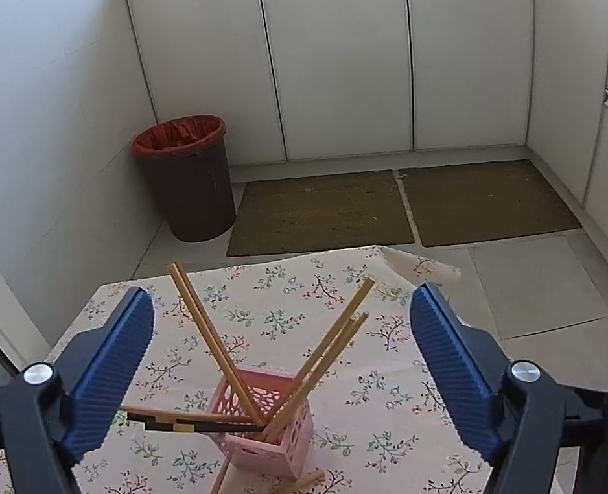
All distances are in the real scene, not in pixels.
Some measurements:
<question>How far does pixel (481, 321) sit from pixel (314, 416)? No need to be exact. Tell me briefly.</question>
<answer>As the crow flies, pixel (314, 416) to pixel (481, 321) is 20 inches.</answer>
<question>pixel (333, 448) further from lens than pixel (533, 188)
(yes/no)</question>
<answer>no</answer>
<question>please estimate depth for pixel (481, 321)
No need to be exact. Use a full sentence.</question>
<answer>In this image, the depth of pixel (481, 321) is roughly 30 inches.</answer>
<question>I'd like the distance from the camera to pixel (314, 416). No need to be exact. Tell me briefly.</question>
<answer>In camera coordinates, pixel (314, 416) has a depth of 16 inches.</answer>
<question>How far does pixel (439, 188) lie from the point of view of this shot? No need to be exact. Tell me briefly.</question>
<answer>The distance from the camera to pixel (439, 188) is 46 inches.</answer>
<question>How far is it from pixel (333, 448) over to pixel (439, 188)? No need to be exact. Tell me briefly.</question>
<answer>Between pixel (333, 448) and pixel (439, 188), the distance is 37 inches.</answer>
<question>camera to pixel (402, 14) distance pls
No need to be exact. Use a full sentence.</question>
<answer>The estimated depth of pixel (402, 14) from the camera is 36 inches.</answer>
